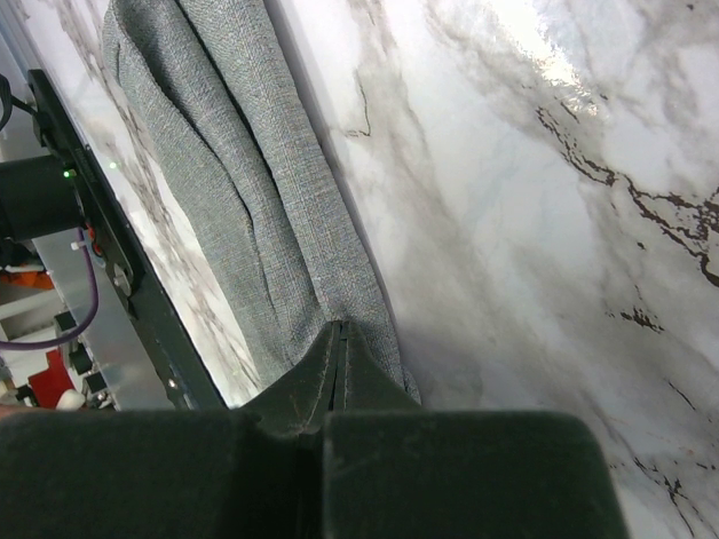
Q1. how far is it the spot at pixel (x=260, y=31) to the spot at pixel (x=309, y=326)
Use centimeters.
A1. 9.7

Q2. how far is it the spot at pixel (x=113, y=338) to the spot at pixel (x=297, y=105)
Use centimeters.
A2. 51.2

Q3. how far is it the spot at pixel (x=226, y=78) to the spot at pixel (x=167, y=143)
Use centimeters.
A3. 3.9

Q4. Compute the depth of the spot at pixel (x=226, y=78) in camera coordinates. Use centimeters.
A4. 15.3

